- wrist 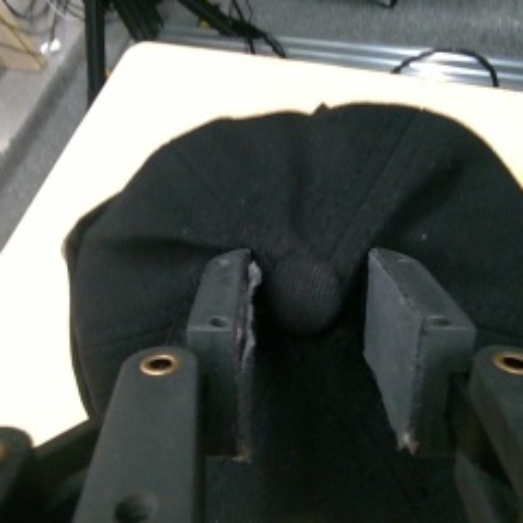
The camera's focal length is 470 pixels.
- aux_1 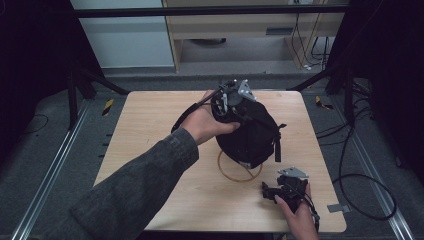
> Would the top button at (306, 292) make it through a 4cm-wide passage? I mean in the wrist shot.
yes
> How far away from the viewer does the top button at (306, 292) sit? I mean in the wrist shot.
10.2cm
